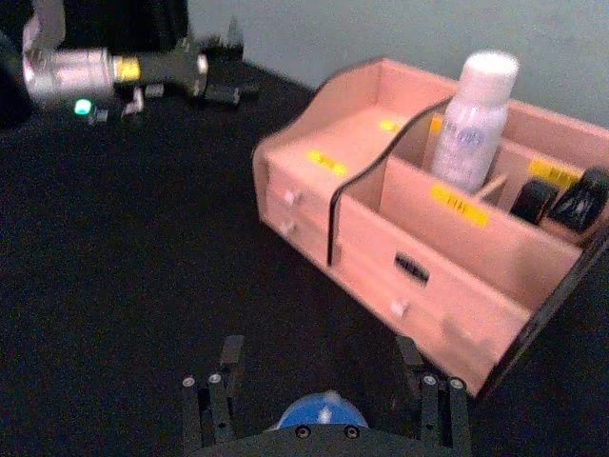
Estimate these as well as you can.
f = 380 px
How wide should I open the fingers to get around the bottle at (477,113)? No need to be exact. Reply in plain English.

The physical width of the bottle at (477,113) comes out to 4cm.

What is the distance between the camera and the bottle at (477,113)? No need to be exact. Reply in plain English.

The bottle at (477,113) is at a depth of 27cm.

